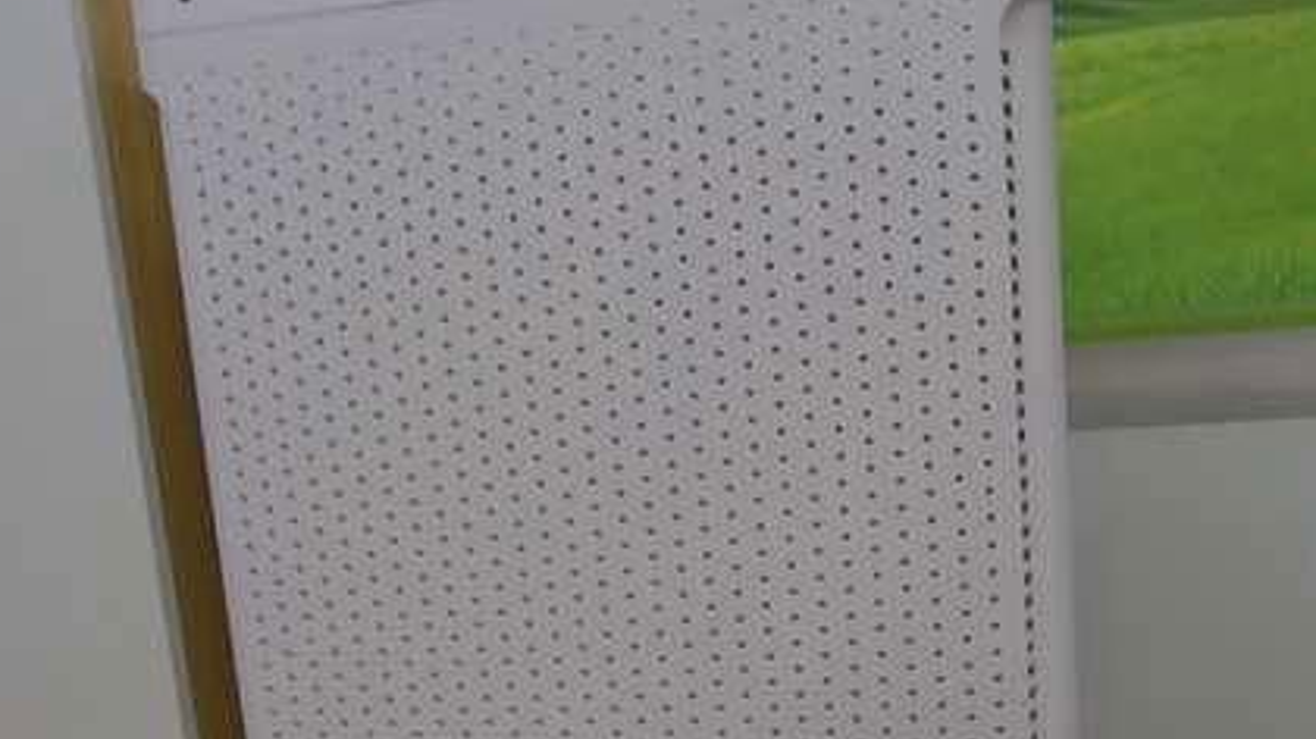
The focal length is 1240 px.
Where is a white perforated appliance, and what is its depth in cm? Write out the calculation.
Pixel: (621, 230)
Edges: (200, 405), (1061, 374)
Size in the image = sqrt((1061 - 200)^2 + (405 - 374)^2) = 862 px
Actual size ≈ 53.7 cm
Depth = focal length * actual size / size in the image = 1240 * 53.7 / 862 = 77.2 cm
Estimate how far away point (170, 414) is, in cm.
83.5
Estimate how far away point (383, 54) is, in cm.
71.8
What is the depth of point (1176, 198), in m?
1.135
